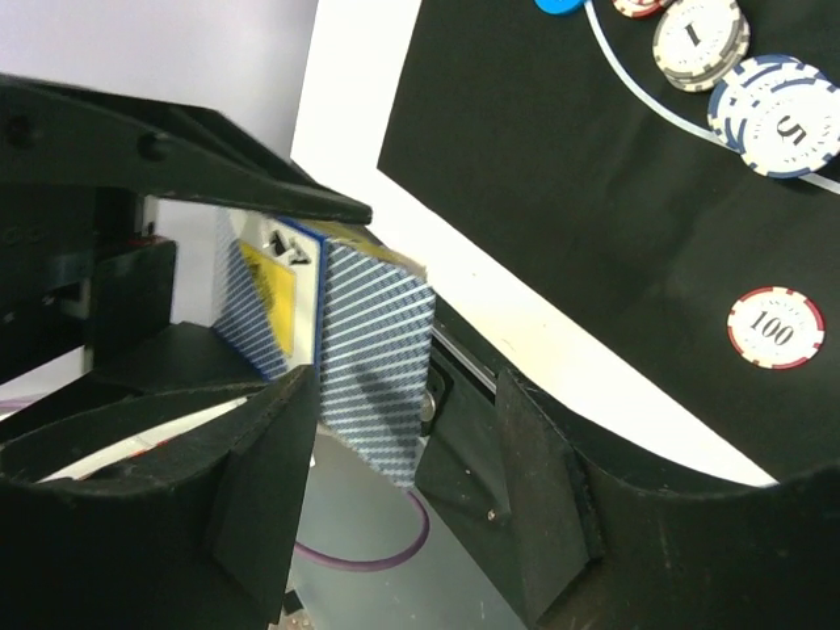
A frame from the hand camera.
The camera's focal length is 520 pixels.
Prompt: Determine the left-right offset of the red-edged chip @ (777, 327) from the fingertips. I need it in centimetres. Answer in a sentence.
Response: The sideways correction needed to align the end effector with the red-edged chip @ (777, 327) is 17.5 cm to the right.

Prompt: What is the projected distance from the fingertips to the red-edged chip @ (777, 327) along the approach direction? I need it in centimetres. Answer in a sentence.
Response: The forward offset of the red-edged chip @ (777, 327) from the gripper's fingertips along the gripper's pointing direction is 7.1 cm.

